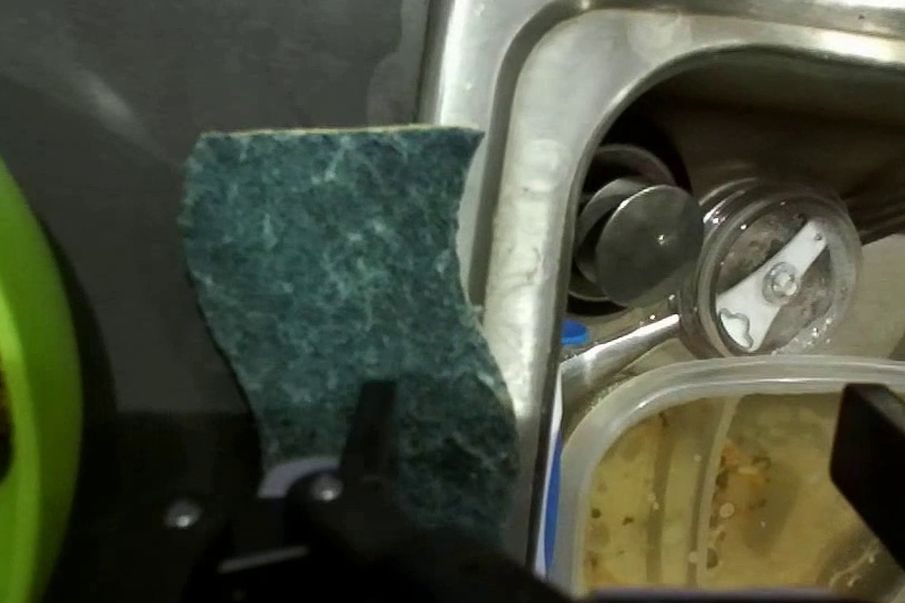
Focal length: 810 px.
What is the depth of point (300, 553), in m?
0.110
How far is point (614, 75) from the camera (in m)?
0.215
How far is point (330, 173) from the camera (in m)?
0.187
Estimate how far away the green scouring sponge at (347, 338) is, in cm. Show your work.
Real size ≈ 6.2 cm
Endpoints: (221, 353), (481, 323)
Size in pixels = √((481 - 221)² + (353 - 323)²) = 262 px
Distance from the camera = focal length × real size / size in pixels = 810 × 6.2 / 262 = 19.2 cm
